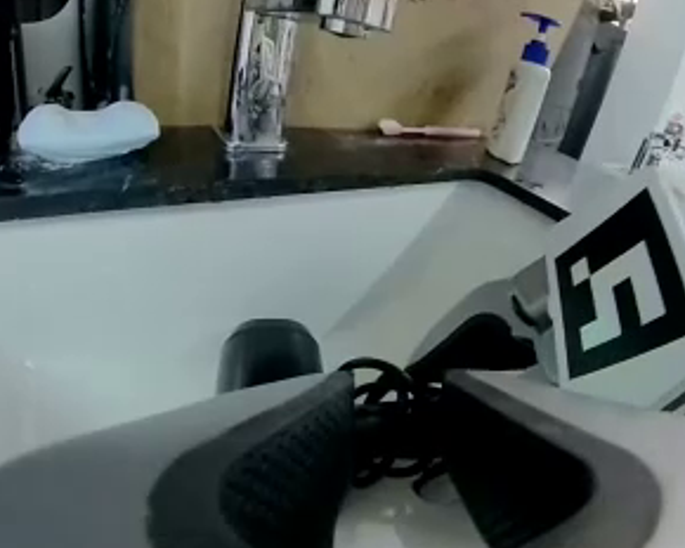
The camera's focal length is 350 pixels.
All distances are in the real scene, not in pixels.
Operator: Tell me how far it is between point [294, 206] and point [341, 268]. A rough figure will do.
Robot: 73 mm.
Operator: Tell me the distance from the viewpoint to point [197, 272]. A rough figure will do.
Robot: 228 mm.
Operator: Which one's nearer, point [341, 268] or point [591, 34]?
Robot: Point [341, 268].
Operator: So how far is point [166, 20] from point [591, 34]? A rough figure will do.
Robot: 1394 mm.
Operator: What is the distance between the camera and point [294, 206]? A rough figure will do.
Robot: 241 mm.
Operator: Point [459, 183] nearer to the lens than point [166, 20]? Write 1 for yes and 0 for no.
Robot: 0
